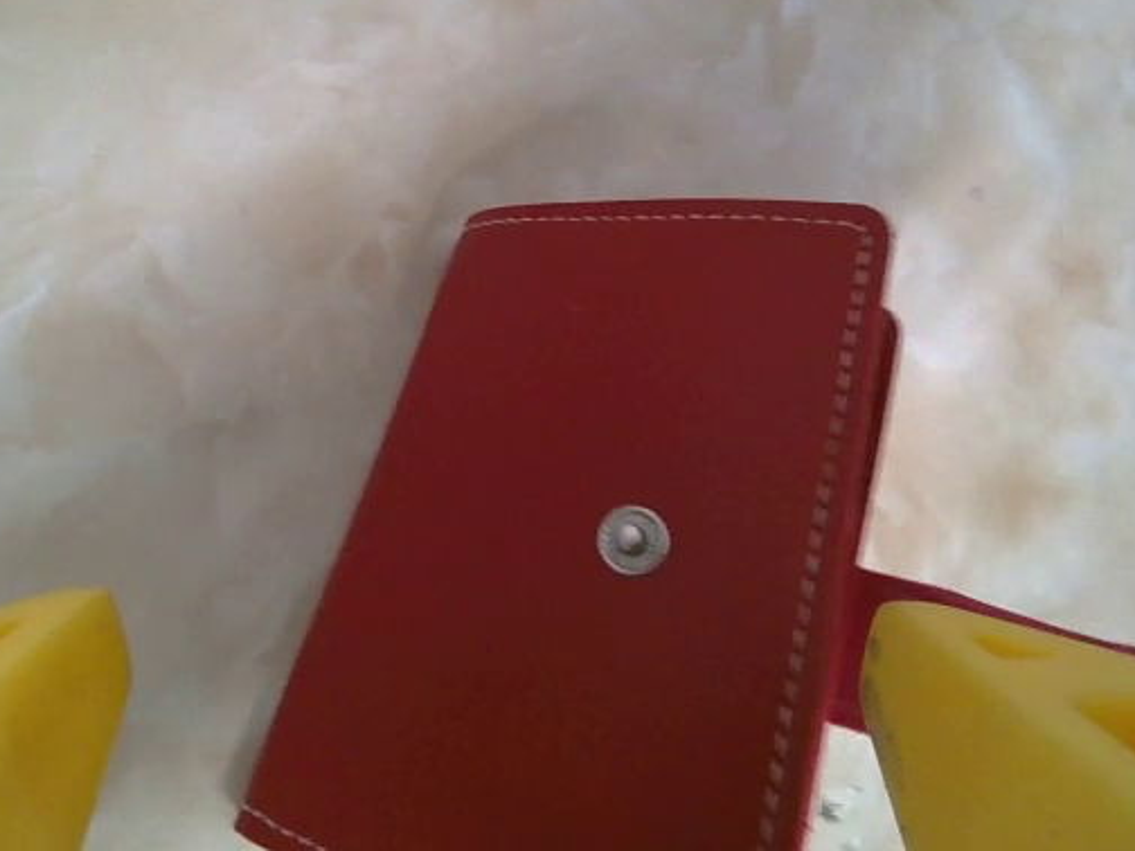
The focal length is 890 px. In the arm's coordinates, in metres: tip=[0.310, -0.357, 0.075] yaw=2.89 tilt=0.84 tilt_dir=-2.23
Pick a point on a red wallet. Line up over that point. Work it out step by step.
Red wallet: pixel (597, 608)
Where the gripper would land: (398, 628)
Offset right in the picture ~ 0.020 m
Offset up in the picture ~ 0.004 m
Picture right, in the arm's axes = (cos(yaw), sin(yaw)) = (cos(2.89), sin(2.89)) = (-0.969, 0.249)
Picture up, in the arm's axes = (-sin(yaw), cos(yaw)) = (-0.249, -0.969)
Move = offset right * picture right + offset up * picture up = 0.020 * (-0.969, 0.249) + 0.004 * (-0.249, -0.969) = (-0.020, 0.001) m
Target = tip + move = (0.310, -0.357) + (-0.020, 0.001) = (0.290, -0.356) m
Length of the move = sqrt((-0.020)**2 + 0.001**2) = 0.02002 m
Lined up already (within 0.02 m)? 0.02002 >= 0.02, so no
